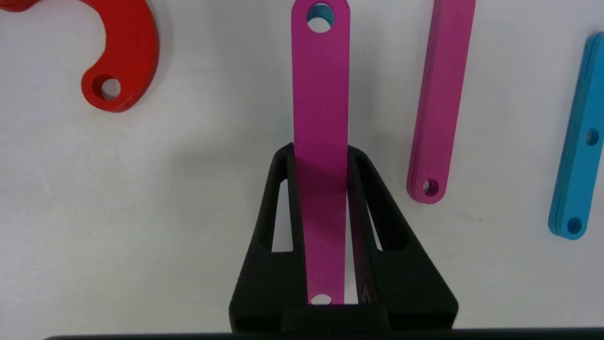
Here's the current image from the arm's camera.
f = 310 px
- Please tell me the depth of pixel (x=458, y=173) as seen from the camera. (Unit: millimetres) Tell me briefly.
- Seen from the camera, pixel (x=458, y=173) lies at a depth of 161 millimetres.
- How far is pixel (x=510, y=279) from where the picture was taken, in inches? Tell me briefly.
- Seen from the camera, pixel (x=510, y=279) lies at a depth of 6.8 inches.
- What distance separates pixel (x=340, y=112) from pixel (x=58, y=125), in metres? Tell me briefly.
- Between pixel (x=340, y=112) and pixel (x=58, y=125), the distance is 0.113 metres.
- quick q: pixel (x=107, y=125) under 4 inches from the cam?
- no
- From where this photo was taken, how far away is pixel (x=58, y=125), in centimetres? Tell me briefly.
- From the lens, pixel (x=58, y=125) is about 12.2 centimetres away.
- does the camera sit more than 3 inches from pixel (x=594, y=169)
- yes
